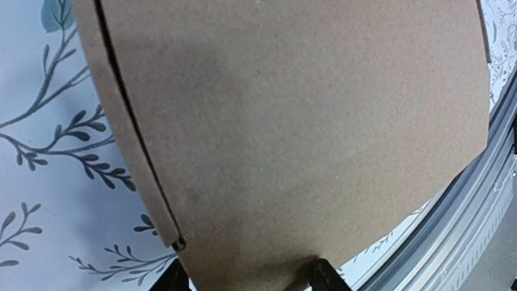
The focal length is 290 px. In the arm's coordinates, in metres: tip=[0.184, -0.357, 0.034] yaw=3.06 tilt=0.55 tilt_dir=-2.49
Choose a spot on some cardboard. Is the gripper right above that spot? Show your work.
Cardboard: at (289, 70)
Going straight down, the gripper lands at: (250, 274)
Gap right in the image: about 0.004 m
Gap up in the image: about 0.067 m
Image right, in the arm's axes = (cos(yaw), sin(yaw)) = (cos(3.06), sin(3.06)) = (-0.997, 0.082)
Image up, in the arm's axes = (-sin(yaw), cos(yaw)) = (-0.082, -0.997)
Move = gap right * image right + gap up * image up = 0.004 * (-0.997, 0.082) + 0.067 * (-0.082, -0.997) = (-0.009, -0.066) m
New position = tip + move = (0.184, -0.357) + (-0.009, -0.066) = (0.175, -0.423) m
Distance to move = sqrt((-0.009)^2 + (-0.066)^2) = 0.067 m
Lined up (within 0.02 m)? 0.067 >= 0.02, so no
